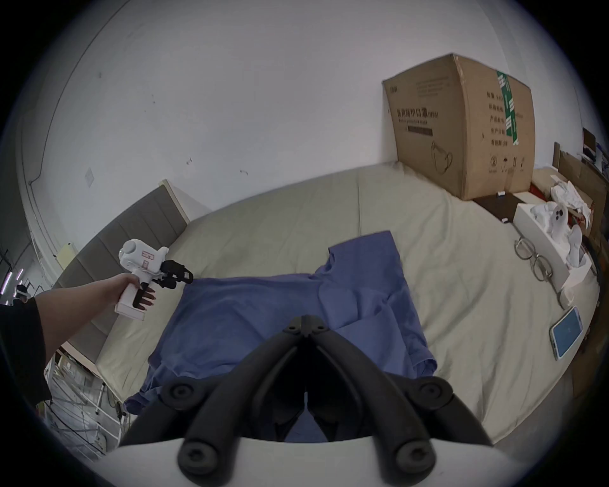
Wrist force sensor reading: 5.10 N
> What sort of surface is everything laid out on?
Things are laid out on a bed with a pale beige cover.
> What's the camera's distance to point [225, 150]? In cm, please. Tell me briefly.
The range from the camera to point [225, 150] is 92.5 cm.
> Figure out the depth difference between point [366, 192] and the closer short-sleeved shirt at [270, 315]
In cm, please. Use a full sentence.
The additional distance from the camera to point [366, 192], beyond the short-sleeved shirt at [270, 315], is 31.8 cm.
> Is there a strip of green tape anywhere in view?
Yes, there is a strip of green tape on the big carton.
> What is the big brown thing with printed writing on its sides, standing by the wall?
Box
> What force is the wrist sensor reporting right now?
5.10 N
